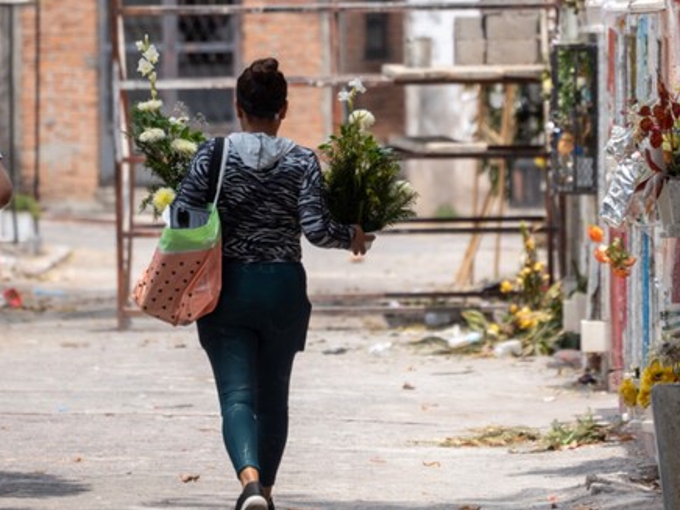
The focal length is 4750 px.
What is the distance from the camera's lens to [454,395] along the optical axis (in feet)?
94.6

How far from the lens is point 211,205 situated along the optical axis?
17574 mm

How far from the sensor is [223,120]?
7024 centimetres

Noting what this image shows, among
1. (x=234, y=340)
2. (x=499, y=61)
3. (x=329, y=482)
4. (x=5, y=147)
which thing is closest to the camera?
(x=234, y=340)

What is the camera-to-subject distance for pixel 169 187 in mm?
18510

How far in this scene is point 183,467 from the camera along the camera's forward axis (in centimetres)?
2209

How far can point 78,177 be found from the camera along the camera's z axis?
224 ft

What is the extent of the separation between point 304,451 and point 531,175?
1729 inches

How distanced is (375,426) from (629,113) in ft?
17.7

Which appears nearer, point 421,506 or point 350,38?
point 421,506

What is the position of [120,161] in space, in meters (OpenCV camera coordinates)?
(-1.68, -0.72, 36.39)

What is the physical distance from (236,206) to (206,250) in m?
0.33

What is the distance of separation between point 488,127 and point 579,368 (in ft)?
34.6

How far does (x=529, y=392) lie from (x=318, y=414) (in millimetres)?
2747

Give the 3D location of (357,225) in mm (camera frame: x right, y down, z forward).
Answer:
(68, -112, 17986)

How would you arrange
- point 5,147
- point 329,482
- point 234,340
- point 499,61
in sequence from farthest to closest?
1. point 5,147
2. point 499,61
3. point 329,482
4. point 234,340

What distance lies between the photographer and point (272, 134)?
58.9 feet

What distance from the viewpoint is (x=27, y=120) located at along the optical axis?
67836mm

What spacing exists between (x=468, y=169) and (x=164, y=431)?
4270 centimetres

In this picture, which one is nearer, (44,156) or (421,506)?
(421,506)

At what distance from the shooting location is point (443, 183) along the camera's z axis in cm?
6777

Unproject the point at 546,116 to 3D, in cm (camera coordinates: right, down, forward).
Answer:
(154, -103, 3530)

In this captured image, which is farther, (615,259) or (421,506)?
(615,259)
